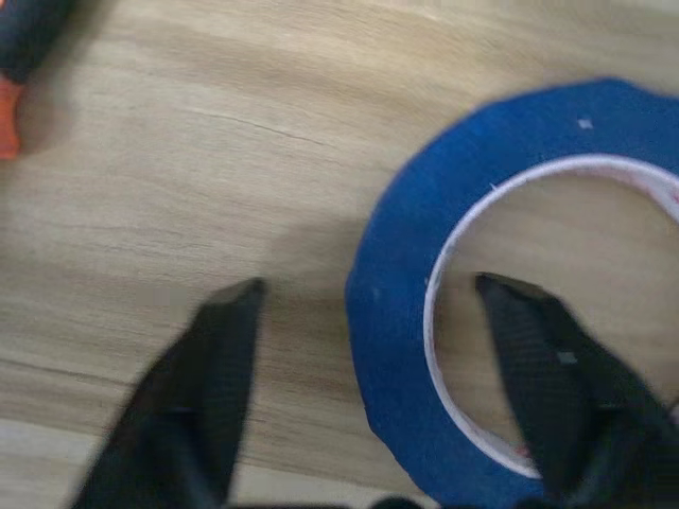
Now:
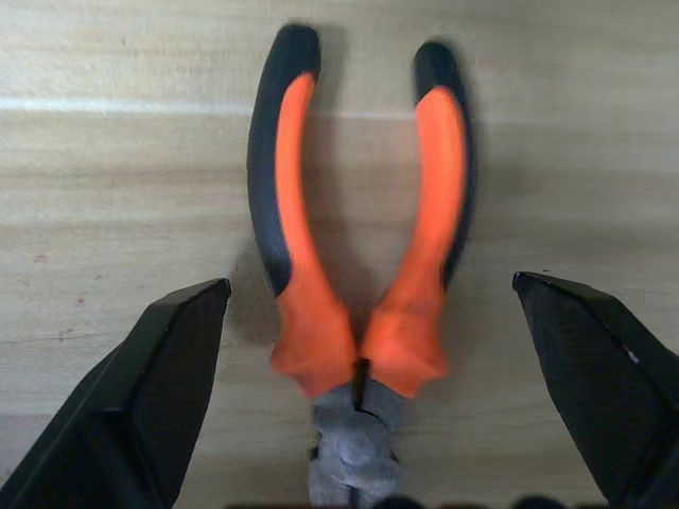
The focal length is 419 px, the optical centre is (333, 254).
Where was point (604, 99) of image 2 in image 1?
out of view
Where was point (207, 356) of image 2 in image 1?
on the gripper
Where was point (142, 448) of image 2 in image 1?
on the gripper
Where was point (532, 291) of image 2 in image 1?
on the gripper
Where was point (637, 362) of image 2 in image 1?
on the gripper
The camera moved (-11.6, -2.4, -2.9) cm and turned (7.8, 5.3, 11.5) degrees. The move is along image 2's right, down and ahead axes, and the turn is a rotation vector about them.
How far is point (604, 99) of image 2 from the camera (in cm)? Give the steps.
Same point in image 1: out of view, so can't triangulate
Estimated depth ≈ 13.7 cm
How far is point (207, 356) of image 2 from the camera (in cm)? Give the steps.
Same point in image 1: it moves with the camera, so can't triangulate
Estimated depth ≈ 8.5 cm
